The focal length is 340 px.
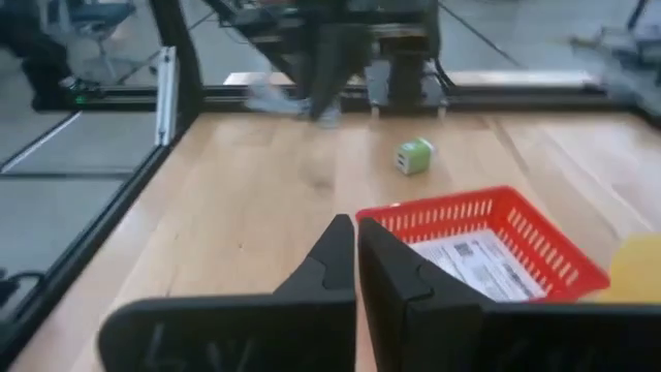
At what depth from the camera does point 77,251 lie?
32.2cm

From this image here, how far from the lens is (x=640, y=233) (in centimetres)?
33.9

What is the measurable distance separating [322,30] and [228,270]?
8.98 inches

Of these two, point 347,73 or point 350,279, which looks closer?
point 350,279

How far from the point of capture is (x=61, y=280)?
295 millimetres

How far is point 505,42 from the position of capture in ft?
10.985

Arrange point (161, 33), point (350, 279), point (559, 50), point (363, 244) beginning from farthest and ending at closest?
point (559, 50), point (161, 33), point (363, 244), point (350, 279)

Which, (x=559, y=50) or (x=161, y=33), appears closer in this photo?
(x=161, y=33)

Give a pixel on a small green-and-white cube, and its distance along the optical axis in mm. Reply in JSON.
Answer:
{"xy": [413, 155], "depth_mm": 409}

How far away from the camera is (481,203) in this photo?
31.2cm

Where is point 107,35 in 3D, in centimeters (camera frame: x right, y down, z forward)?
(-176.3, -120.3, 264.9)

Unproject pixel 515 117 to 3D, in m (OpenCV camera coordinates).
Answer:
(0.307, -0.114, 0.548)

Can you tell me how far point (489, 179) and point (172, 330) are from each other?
0.438 metres

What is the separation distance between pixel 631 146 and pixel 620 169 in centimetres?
8.0

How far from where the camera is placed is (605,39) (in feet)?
10.893

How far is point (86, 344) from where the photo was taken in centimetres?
25.2

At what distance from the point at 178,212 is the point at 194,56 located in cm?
28.8

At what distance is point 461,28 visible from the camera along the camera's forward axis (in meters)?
3.840
